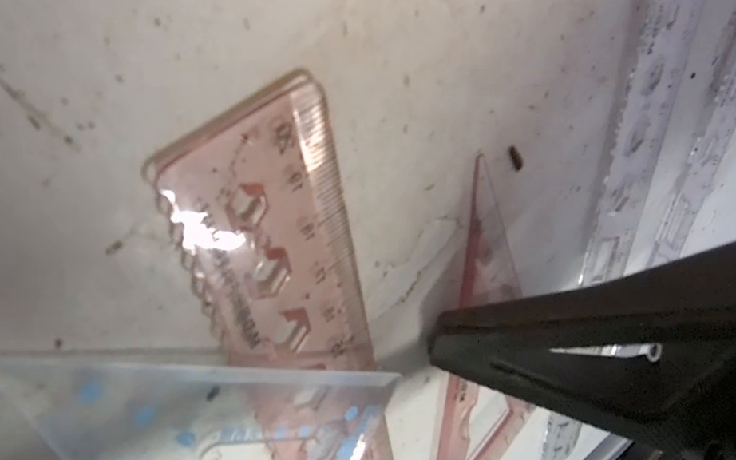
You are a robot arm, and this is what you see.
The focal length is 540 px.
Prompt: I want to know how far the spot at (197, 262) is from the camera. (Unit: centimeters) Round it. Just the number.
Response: 8

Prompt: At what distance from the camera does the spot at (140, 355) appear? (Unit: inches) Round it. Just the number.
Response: 3

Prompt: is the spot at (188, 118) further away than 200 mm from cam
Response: No

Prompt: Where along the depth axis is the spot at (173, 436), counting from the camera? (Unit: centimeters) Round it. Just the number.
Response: 9

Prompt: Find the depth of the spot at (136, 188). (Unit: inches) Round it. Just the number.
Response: 3

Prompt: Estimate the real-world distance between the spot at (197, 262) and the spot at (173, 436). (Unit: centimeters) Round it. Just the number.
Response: 3

